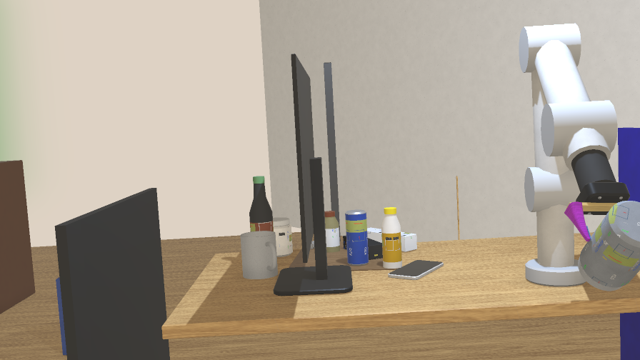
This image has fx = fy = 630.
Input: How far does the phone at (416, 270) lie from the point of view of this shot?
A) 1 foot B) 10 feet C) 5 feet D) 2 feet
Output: C
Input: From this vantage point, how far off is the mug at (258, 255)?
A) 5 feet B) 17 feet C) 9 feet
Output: A
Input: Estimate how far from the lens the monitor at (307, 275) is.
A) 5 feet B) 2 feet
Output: A
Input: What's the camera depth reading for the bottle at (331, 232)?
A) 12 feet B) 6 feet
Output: B
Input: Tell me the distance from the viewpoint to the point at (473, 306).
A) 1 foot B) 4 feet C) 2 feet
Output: B
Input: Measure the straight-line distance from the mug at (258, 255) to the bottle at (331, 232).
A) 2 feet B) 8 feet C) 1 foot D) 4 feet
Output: C
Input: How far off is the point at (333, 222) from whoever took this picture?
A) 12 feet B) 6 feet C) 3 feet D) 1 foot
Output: B
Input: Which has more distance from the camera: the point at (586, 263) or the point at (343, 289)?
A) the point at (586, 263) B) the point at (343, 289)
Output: B
